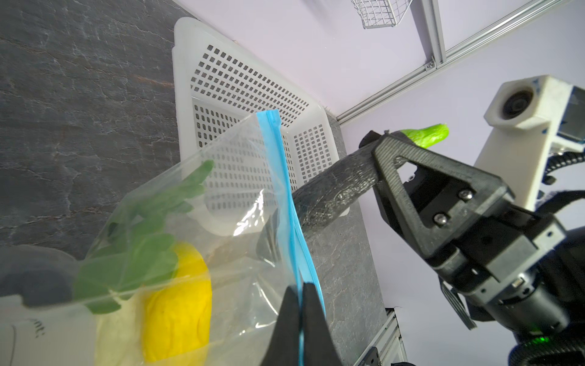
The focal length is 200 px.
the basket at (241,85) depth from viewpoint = 36.3 cm
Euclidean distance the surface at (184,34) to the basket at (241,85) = 12.2 cm
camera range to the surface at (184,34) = 24.6 cm
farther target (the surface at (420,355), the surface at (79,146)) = the surface at (420,355)
